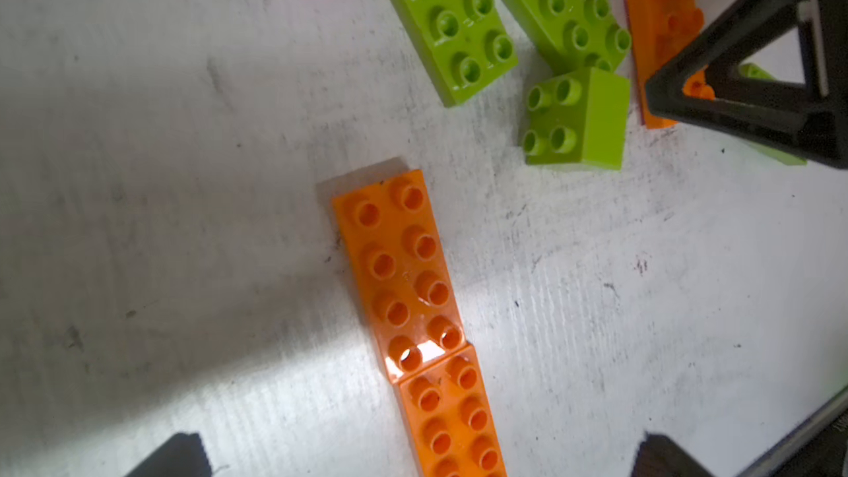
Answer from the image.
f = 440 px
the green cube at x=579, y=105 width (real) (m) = 0.04
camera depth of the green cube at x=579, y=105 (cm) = 15
